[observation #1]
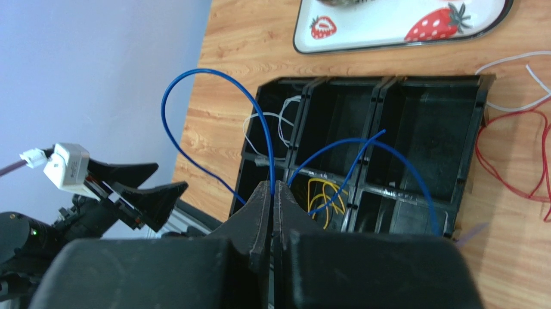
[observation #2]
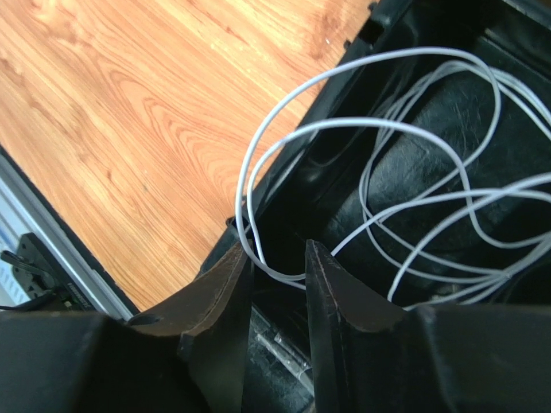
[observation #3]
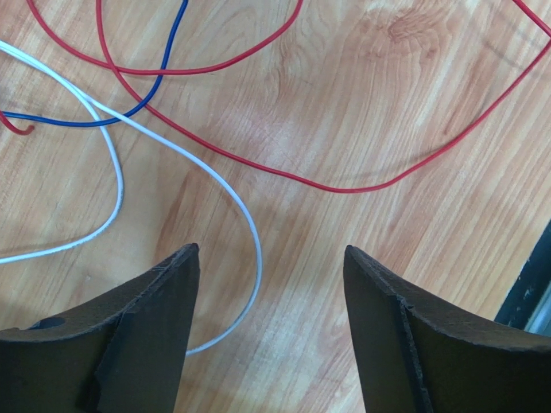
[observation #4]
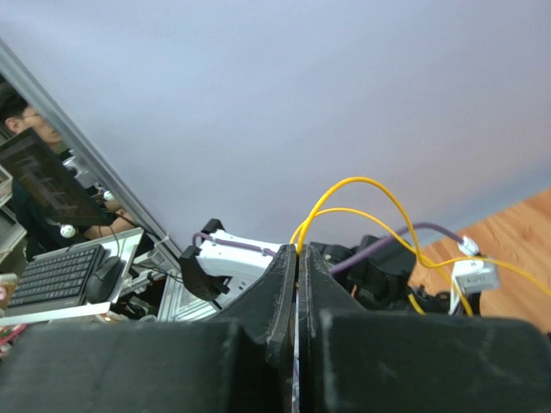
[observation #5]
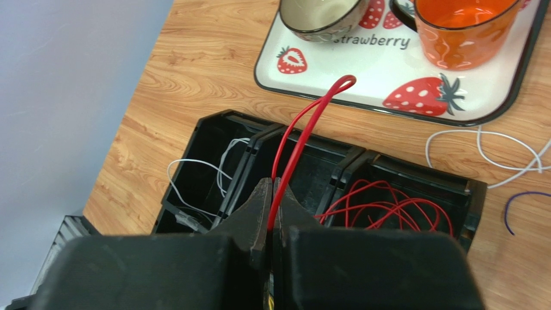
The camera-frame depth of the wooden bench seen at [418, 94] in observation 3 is 0.17 m.
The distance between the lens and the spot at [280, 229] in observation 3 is 0.17 m.
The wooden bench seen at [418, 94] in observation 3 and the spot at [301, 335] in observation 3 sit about 0.12 m from each other.
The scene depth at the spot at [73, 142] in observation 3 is 0.15 m.
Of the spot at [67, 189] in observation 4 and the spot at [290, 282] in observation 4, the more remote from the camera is the spot at [67, 189] in observation 4.
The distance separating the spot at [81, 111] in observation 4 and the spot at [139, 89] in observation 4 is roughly 0.13 m.
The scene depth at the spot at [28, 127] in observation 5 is 0.61 m.
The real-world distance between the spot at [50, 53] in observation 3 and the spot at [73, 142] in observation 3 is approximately 0.03 m.
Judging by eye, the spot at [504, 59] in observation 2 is 0.17 m from the camera.
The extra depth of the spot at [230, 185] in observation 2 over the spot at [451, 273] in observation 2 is 0.07 m.
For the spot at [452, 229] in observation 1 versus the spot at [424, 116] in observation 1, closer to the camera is the spot at [452, 229] in observation 1.
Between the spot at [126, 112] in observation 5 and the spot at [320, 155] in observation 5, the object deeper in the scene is the spot at [126, 112] in observation 5.
